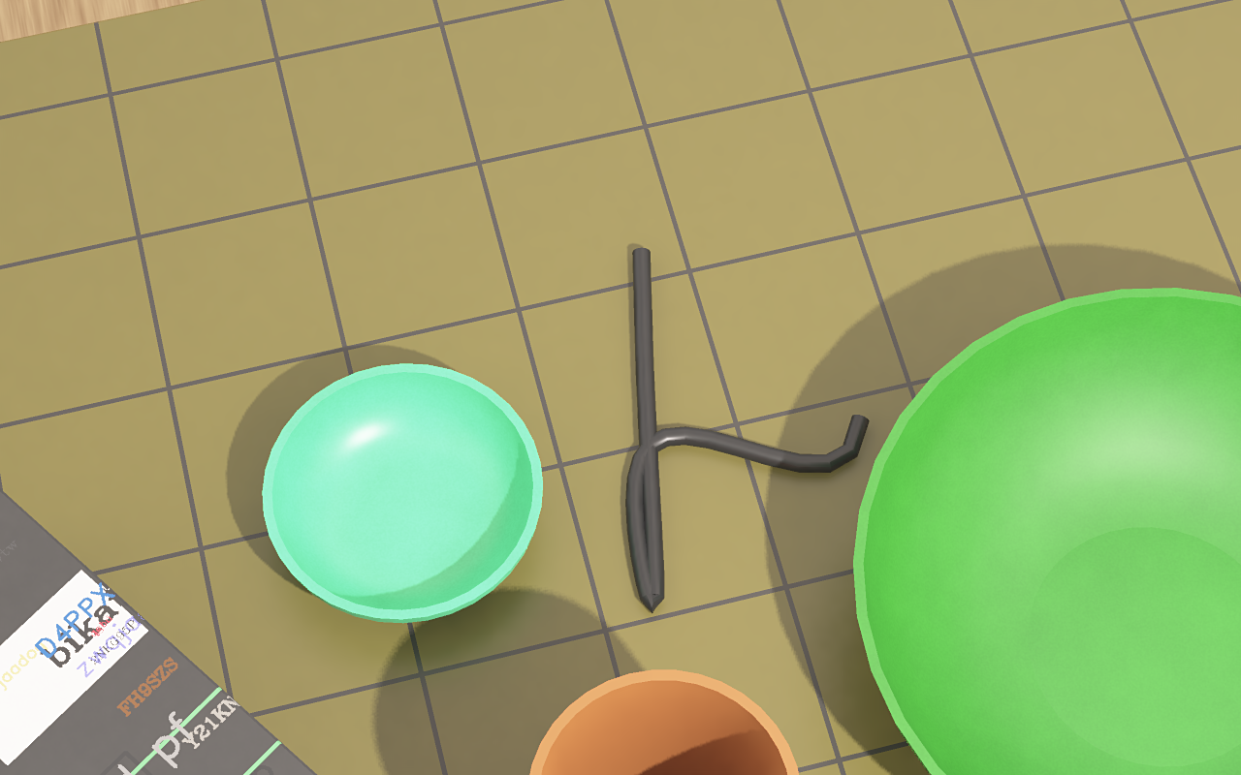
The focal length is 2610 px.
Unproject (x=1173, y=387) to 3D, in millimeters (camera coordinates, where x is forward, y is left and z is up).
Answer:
(816, -173, 0)

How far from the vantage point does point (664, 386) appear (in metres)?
0.844

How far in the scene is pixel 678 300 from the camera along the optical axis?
2.816ft

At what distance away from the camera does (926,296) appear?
859mm

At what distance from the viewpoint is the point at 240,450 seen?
83.4 cm

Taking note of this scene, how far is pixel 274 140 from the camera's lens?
2.907ft

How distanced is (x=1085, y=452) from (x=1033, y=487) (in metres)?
0.020

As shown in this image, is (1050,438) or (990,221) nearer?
(1050,438)

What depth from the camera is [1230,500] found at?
81.9cm

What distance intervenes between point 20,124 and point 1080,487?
0.375 metres

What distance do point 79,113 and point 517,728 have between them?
26.8 cm

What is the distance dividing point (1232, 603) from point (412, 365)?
0.265m

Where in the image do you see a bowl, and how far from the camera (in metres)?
(402, 492), 0.823 metres

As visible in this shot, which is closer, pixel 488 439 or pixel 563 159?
pixel 488 439

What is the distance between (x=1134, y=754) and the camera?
2.573 ft

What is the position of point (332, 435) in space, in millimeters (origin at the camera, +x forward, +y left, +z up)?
(824, 91, -15)

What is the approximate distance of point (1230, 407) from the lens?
816mm

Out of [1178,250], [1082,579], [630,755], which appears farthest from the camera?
[1178,250]
